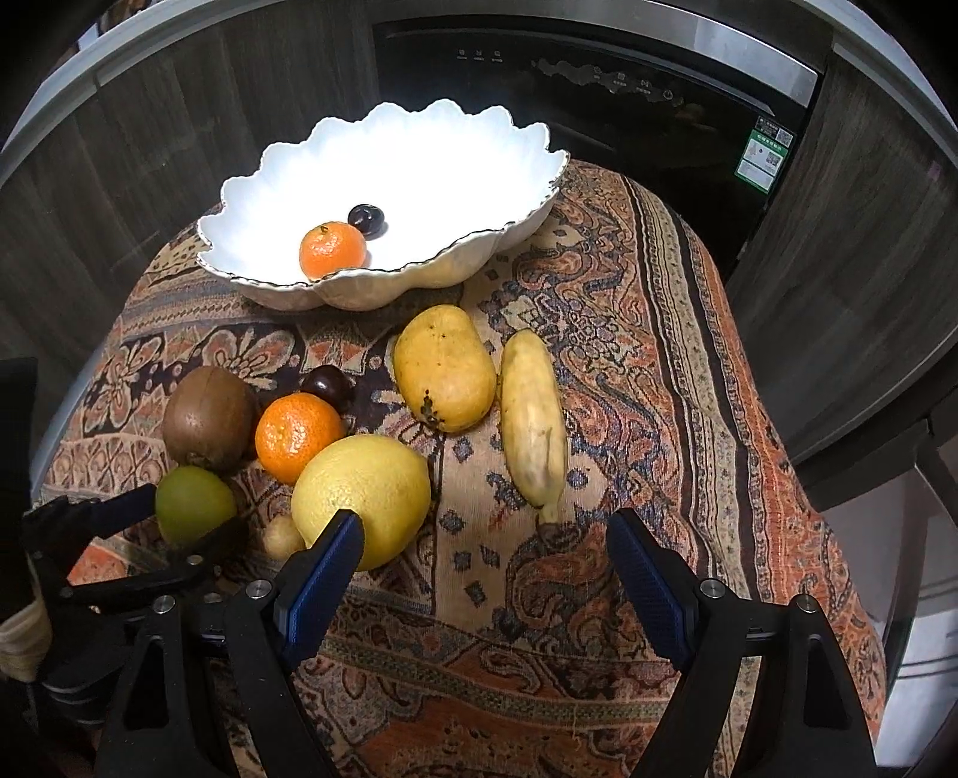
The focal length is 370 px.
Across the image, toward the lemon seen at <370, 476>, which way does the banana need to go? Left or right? left
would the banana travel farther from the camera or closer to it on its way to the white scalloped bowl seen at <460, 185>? farther
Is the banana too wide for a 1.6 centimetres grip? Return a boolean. true
